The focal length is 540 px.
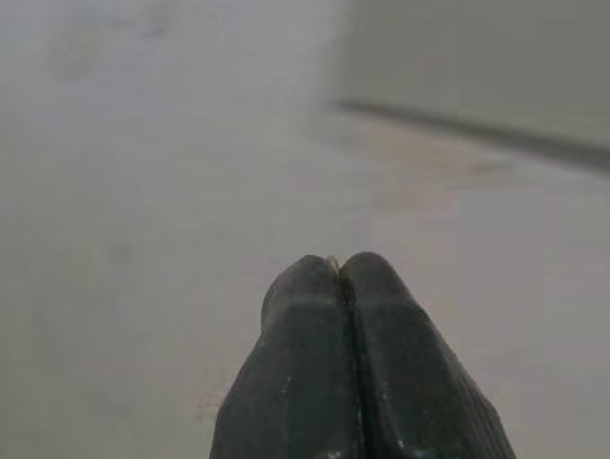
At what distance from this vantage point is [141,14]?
1.209 ft

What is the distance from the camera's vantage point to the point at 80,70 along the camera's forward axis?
43.3cm

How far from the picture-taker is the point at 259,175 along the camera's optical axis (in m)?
0.35

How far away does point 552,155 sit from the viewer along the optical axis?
23.3cm

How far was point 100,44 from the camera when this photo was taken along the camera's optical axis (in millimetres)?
407

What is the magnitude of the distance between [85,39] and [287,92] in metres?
0.20

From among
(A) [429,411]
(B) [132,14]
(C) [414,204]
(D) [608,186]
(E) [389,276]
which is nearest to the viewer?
(A) [429,411]

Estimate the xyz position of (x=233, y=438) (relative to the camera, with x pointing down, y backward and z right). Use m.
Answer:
(0.023, -0.059, -0.008)

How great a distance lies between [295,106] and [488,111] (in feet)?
0.36

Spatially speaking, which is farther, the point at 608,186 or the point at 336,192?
the point at 336,192

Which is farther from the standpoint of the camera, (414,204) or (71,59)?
(71,59)

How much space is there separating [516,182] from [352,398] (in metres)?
0.21

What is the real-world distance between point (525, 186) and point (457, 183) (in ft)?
0.10

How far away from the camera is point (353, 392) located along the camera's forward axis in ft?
0.21

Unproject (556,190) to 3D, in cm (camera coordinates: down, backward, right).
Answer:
(-1.7, -23.6, 10.7)

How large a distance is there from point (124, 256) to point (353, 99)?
282 mm

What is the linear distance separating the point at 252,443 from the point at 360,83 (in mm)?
246

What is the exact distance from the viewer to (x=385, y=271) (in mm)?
87

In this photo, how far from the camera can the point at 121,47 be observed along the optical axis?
15.44 inches

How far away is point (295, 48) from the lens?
11.79 inches

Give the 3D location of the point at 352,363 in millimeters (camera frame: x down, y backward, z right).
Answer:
(17, -68, 6)

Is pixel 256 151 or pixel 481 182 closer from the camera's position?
pixel 481 182

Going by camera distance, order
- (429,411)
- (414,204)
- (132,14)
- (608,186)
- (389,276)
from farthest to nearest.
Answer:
(132,14), (414,204), (608,186), (389,276), (429,411)
